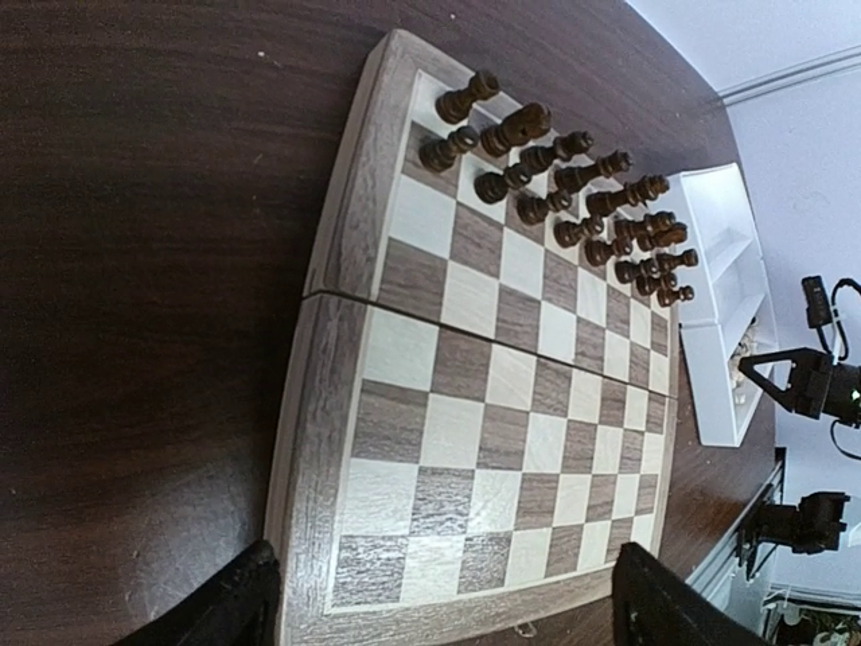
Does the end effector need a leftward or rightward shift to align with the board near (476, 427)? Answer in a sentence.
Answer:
To grasp the board, the jaws have to slide right.
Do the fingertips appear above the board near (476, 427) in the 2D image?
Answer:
No.
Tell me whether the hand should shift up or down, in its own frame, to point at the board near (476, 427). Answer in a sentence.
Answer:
In the gripper's frame, the vertical direction toward the board near (476, 427) is down.
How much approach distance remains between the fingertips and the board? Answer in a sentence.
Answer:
The forward offset of the board from the gripper's fingertips along the approach axis is 3.9 in.
